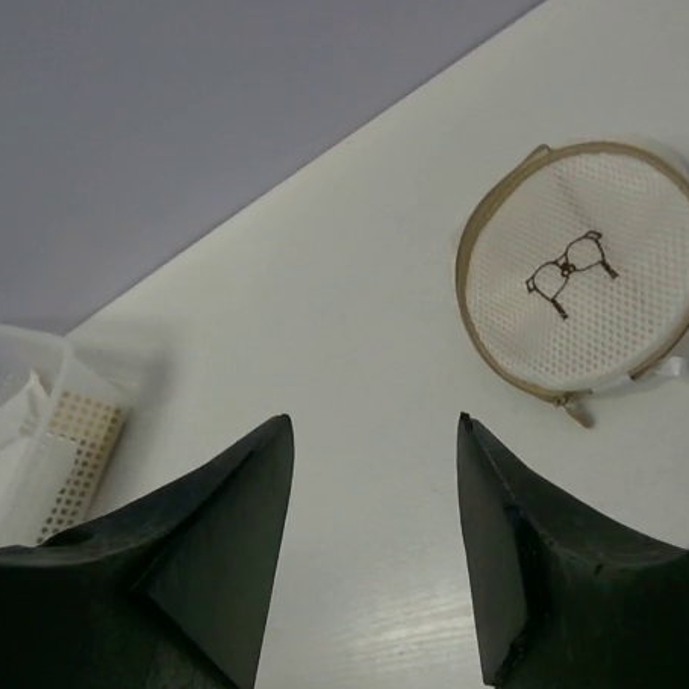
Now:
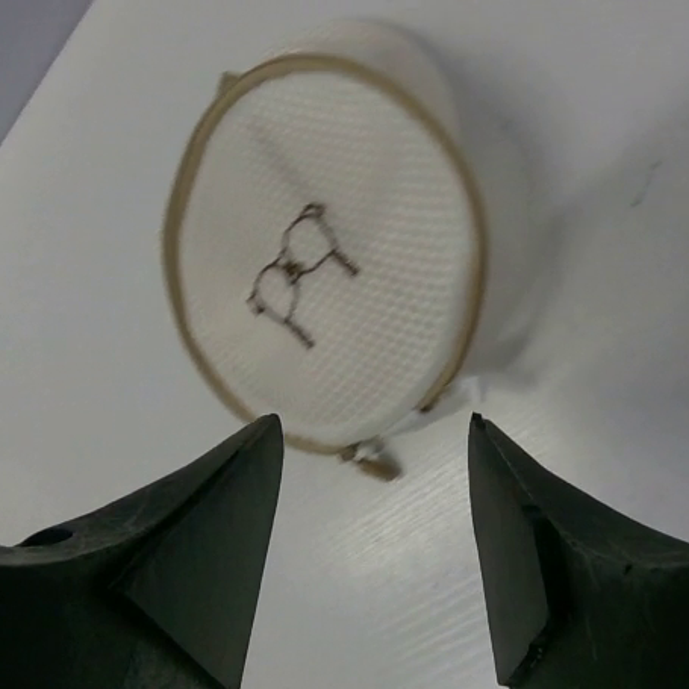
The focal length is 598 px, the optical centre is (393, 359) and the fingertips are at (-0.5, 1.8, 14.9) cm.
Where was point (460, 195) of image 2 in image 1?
out of view
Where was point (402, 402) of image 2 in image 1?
[621, 365]
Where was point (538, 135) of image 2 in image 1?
out of view
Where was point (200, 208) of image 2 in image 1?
[502, 220]
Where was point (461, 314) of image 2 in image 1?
[684, 313]
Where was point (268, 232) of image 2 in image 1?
[555, 242]
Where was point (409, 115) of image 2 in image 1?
[678, 190]
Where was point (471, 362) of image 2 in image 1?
[678, 350]
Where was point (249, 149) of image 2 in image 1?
[554, 191]
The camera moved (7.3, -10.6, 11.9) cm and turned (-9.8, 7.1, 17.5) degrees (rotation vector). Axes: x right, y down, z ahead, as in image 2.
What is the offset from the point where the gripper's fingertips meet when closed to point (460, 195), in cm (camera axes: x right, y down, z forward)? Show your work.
In image 1: out of view, so can't triangulate
Depth by eye ≈ 20.5 cm
Right of the camera = (x − centre x) × depth ÷ focal length = (460 − 393) × 20.5 ÷ 598 = 2.3 cm
Down from the camera = (y − centre y) × depth ÷ focal length = (195 − 359) × 20.5 ÷ 598 = -5.6 cm
Offset = (right, down, depth) − fingertips = (2.3, -5.6, 20.5) − (-0.5, 1.8, 14.9) = (2.8, -7.4, 5.6) cm
Between the fingers? no
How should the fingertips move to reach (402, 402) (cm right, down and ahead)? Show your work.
In image 1: (621, 365)
Lens distortion: small
Without the rotation = (621, 365) rotated by (9.8, -7.1, -17.5) degrees = (521, 208)
Disparity in y = 208 − 402 = -194 px
Pixels from centre = 208 − 359 = -151 px
Depth = (focal length × move down − pixels from centre × move ahead) ÷ disparity = (598 × (-10.6) − (-151) × 11.9) ÷ (-194) = (-6338.8 − (-1796.9)) ÷ (-194) = -4541.9 ÷ (-194) = 23.4 cm
Right of the camera = (x − centre x) × depth ÷ focal length = (402 − 393) × 23.4 ÷ 598 = 0.4 cm
Down from the camera = (y − centre y) × depth ÷ focal length = (402 − 359) × 23.4 ÷ 598 = 1.7 cm
Offset = (right, down, depth) − fingertips = (0.4, 1.7, 23.4) − (-0.5, 1.8, 14.9) = (0.9, -0.1, 8.5) cm
Between the fingers? no
